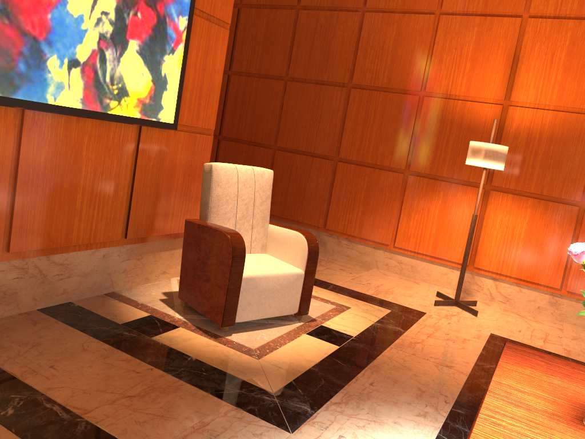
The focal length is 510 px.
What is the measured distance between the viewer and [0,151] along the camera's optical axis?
8.19 feet

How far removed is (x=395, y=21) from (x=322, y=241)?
2.46 meters

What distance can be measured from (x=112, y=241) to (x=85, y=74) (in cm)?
108

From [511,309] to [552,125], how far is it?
5.63 ft

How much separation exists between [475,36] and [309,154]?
6.79ft

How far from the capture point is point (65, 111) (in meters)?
2.68

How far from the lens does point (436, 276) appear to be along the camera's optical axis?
5112 mm

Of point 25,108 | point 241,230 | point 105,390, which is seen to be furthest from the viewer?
point 241,230

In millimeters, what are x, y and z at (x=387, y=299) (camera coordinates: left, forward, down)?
(-805, 4312, 856)

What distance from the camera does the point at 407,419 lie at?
2392mm

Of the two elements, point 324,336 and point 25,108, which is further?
point 324,336

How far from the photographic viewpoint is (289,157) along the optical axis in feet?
19.1

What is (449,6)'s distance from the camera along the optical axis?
4.94 metres

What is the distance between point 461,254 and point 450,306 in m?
0.70

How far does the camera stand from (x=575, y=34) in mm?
4438

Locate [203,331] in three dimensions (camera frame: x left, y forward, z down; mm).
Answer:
(525, 2992, 783)

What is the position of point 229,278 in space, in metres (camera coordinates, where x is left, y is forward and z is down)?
(0.37, 2.96, 0.46)

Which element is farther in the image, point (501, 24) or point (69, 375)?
point (501, 24)

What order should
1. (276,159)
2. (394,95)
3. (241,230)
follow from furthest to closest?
(276,159)
(394,95)
(241,230)

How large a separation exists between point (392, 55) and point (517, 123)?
141 centimetres

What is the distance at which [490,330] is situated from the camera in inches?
156

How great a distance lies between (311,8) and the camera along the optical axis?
223 inches

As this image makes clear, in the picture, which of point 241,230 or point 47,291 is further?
point 241,230
